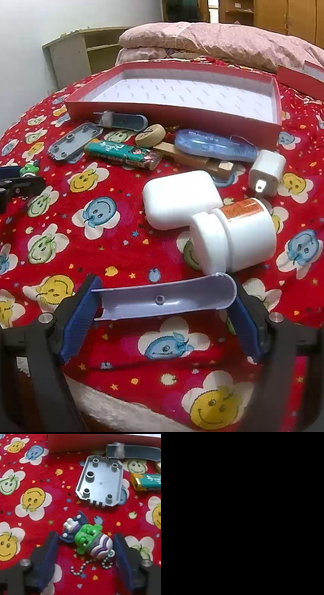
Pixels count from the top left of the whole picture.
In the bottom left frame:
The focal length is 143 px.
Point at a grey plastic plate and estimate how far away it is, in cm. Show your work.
Pixel: (101, 484)
Endpoints: (80, 476), (122, 485)
Apparent size = √((122 − 80)² + (485 − 476)²) = 43 px
Real size ≈ 4.7 cm
Depth = focal length × real size ÷ apparent size = 143 × 4.7 ÷ 43 = 15.6 cm
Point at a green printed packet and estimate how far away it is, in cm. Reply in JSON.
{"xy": [158, 483], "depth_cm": 14.8}
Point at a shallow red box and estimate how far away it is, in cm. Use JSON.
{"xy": [113, 439], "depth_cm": 16.6}
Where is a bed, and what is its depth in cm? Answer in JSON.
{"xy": [34, 470], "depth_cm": 16.9}
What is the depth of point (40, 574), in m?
0.071
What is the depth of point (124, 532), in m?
0.130
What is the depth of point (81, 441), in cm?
16.7
